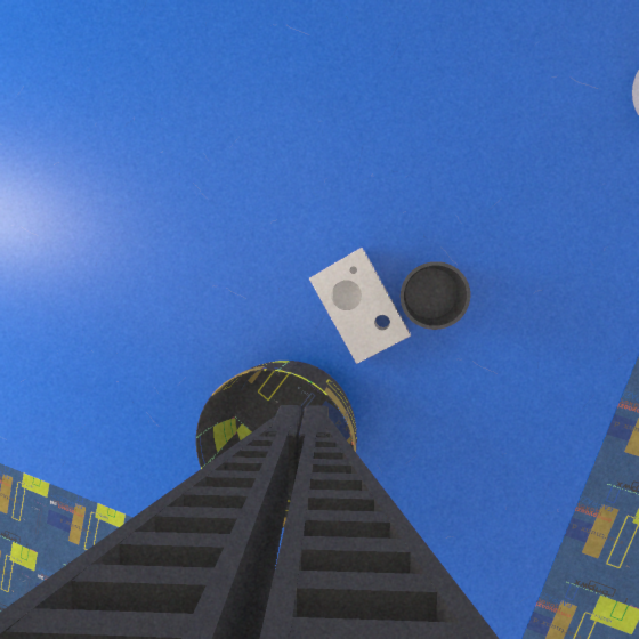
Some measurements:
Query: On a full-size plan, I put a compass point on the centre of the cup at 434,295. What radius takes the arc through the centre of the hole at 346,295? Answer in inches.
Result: 4 inches
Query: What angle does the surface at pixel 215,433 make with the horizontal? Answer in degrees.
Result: 85°
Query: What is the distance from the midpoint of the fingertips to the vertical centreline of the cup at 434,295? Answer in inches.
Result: 3 inches
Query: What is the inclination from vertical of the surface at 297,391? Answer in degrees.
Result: 90°
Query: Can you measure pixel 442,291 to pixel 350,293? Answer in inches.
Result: 4 inches
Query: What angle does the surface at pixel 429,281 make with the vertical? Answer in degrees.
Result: 90°
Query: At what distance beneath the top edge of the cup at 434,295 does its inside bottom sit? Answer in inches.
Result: 2 inches
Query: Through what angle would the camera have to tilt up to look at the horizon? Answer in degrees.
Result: 77°
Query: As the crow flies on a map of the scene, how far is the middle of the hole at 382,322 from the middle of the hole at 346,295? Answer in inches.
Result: 2 inches
